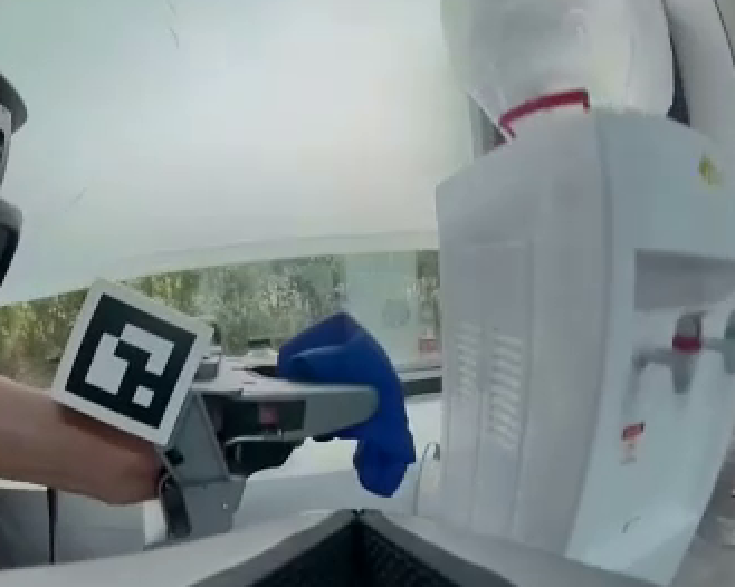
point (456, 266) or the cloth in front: the cloth
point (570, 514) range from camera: 21.5 centimeters
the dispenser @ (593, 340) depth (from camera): 20.8 centimeters
